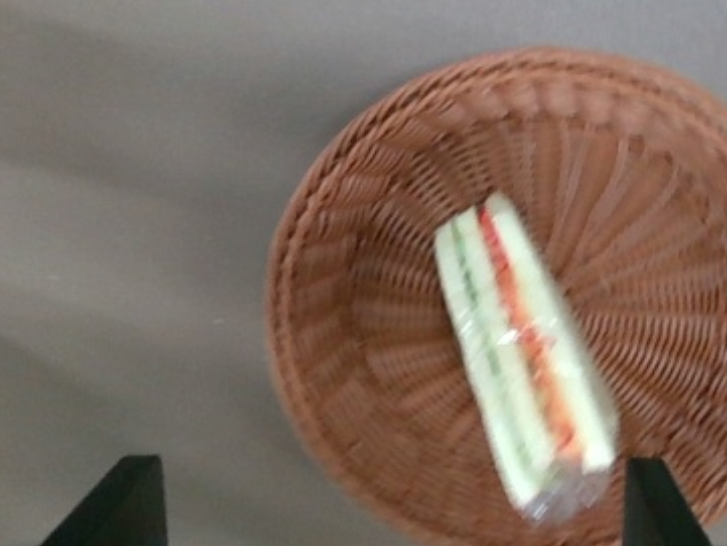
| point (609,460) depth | 34.3 centimetres. |
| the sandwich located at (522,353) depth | 36.7 centimetres. |
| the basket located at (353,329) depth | 46.6 centimetres. |
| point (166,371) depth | 51.3 centimetres. |
